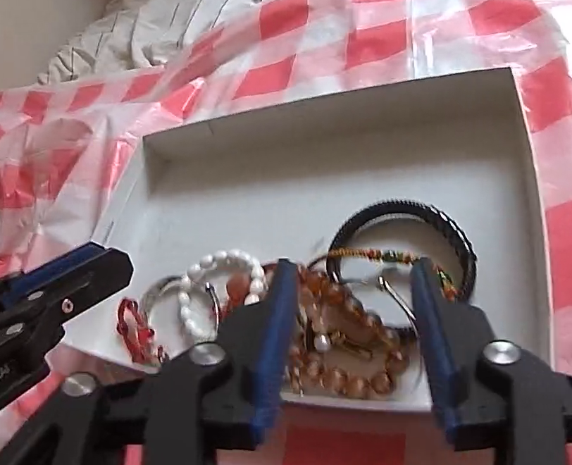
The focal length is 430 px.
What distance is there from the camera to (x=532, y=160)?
17.8 cm

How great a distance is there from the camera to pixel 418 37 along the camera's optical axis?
31.8cm

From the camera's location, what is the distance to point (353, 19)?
1.238 ft

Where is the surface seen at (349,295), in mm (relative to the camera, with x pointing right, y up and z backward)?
(30, -31, -208)

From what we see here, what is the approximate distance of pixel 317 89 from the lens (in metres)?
0.347

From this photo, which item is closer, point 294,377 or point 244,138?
point 294,377

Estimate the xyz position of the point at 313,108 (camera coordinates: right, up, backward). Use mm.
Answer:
(18, 82, -281)

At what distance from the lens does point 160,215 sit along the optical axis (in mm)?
337

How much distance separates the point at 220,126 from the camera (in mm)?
315

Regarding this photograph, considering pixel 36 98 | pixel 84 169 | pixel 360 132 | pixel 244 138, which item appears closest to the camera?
pixel 360 132

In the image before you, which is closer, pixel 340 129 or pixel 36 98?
pixel 340 129

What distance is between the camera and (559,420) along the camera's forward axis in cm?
5.6

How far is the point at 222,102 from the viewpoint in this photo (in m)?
0.403

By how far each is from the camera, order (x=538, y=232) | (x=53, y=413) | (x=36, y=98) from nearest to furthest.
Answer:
(x=53, y=413), (x=538, y=232), (x=36, y=98)

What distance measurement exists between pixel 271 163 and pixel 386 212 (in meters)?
0.105

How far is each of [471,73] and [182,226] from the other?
22.5 centimetres

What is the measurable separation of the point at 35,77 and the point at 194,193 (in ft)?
2.348

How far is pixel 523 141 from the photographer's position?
207mm

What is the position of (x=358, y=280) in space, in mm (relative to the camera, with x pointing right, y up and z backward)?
(38, -26, -227)

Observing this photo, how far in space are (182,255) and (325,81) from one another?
18.4 centimetres

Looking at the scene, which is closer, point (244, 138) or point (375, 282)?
point (375, 282)

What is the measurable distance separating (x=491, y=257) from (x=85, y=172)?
1.158 ft

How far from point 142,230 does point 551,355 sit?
298mm
